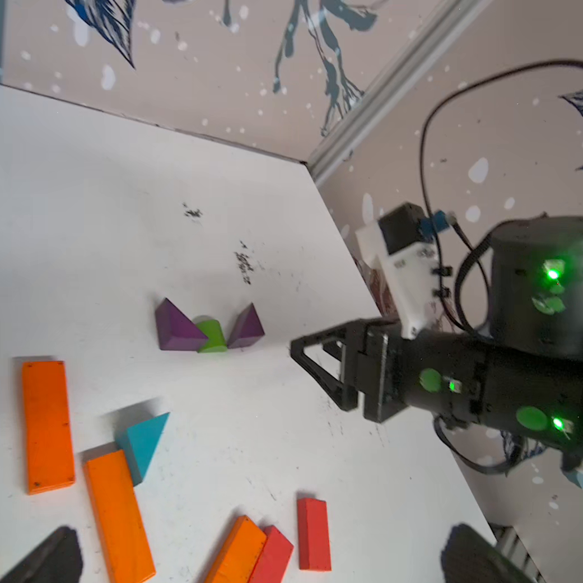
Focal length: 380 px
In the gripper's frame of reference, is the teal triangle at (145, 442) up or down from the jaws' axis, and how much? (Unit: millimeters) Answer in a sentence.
Move 122 mm down.
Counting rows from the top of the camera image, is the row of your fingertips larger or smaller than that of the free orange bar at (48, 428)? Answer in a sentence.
The row number is larger for the fingertips.
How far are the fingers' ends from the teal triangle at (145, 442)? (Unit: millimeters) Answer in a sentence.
It measures 225 mm.
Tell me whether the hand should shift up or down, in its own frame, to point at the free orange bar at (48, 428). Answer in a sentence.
Go down.
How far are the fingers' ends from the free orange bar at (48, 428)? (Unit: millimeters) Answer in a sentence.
It measures 238 mm.
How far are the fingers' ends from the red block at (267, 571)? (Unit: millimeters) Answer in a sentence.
It measures 277 mm.
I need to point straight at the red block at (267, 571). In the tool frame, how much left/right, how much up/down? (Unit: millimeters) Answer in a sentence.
Go 6 mm right and 237 mm down.
